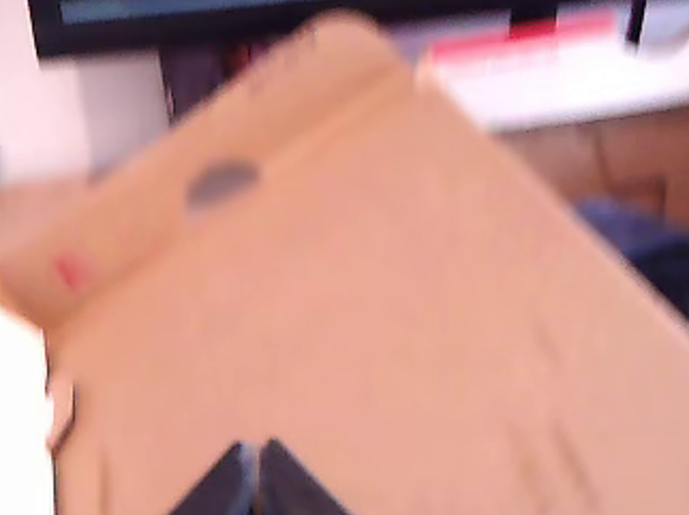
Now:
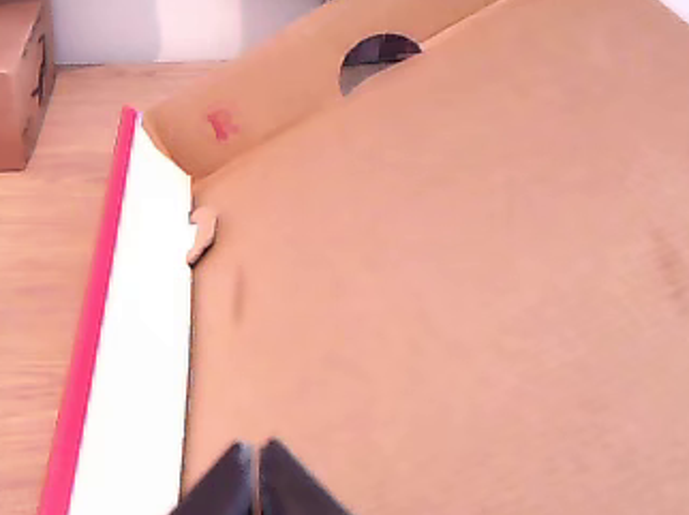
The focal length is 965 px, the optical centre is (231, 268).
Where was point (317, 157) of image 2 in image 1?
[172, 309]
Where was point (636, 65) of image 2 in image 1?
[472, 215]
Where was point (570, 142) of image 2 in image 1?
[418, 309]
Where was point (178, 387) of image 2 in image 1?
out of view
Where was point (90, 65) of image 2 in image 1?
out of view
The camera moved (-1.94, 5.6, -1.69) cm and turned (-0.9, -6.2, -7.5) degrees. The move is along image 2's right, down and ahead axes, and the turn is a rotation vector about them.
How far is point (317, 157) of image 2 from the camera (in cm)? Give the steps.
Same point in image 1: (172, 309)
Lens distortion: small
With the camera's turn undone = (172, 309) rotated by (0.9, 6.2, 7.5) degrees = (272, 293)
Disparity in y = 293 - 157 = 136 px
Pixels from centre = 293 - 268 = 25 px
Depth = (focal length × move down - pixels from centre × move ahead) / disparity = (965 × 5.6 - 25 × (-1.69)) / 136 = (5404 - (-42.25)) / 136 = 5446.25 / 136 = 40.0 cm
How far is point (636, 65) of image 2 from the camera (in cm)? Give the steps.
Same point in image 1: (472, 215)
Lens distortion: small
With the camera's turn undone = (472, 215) rotated by (0.9, 6.2, 7.5) degrees = (593, 238)
Disparity in y = 238 - 65 = 173 px
Pixels from centre = 238 - 268 = -30 px
Depth = (focal length × move down - pixels from centre × move ahead) / disparity = (965 × 5.6 - (-30) × (-1.69)) / 173 = (5404 - 50.7) / 173 = 5353.3 / 173 = 30.9 cm
